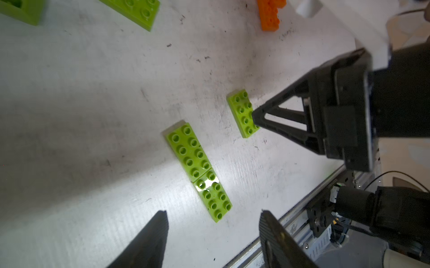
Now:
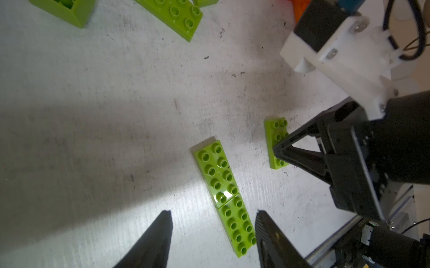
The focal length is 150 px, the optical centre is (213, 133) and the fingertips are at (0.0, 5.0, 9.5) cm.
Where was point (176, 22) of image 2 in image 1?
[133, 12]
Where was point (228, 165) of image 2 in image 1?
[199, 144]
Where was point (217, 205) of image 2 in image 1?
[191, 179]
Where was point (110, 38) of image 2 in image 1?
[67, 33]
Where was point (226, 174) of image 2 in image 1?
[198, 152]
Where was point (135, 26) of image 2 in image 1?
[92, 19]
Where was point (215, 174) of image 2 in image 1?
[186, 152]
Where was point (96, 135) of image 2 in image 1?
[68, 127]
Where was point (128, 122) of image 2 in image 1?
[97, 112]
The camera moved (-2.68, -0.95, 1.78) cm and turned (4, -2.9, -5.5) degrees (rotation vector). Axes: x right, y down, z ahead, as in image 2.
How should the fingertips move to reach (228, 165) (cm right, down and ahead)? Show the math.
In image 1: (199, 144)
Lens distortion: small
With the camera's turn undone = (199, 144) rotated by (-4, 2.9, 5.5) degrees = (205, 153)
Disparity in x = 205 - 228 = -23 px
Pixels from centre = 205 - 213 = -8 px
Depth = (focal length × move right - pixels from centre × move ahead) / disparity = (150 × (-2.68) - (-8) × 1.78) / (-23) = (-402 - (-14.24)) / (-23) = -387.76 / (-23) = 16.9 cm
Right of the camera ≈ 1.7 cm
Down from the camera ≈ 3.4 cm
From the fingertips = (right, down, depth) - fingertips = (1.7, 3.4, 16.9) - (0.0, 5.0, 9.5) = (1.7, -1.6, 7.4) cm
Between the fingers? no
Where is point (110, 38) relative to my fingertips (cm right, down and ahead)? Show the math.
In image 1: (67, 33)
Lens distortion: small
With the camera's turn undone = (67, 33) rotated by (-4, 2.9, 5.5) degrees = (96, 40)
Disparity in x = 96 - 110 = -14 px
Pixels from centre = 96 - 213 = -117 px
Depth = (focal length × move right - pixels from centre × move ahead) / disparity = (150 × (-2.68) - (-117) × 1.78) / (-14) = (-402 - (-208.26)) / (-14) = -193.74 / (-14) = 13.8 cm
Right of the camera ≈ -9.5 cm
Down from the camera ≈ -8.2 cm
From the fingertips = (right, down, depth) - fingertips = (-9.5, -8.2, 13.8) - (0.0, 5.0, 9.5) = (-9.5, -13.2, 4.3) cm
Between the fingers? no
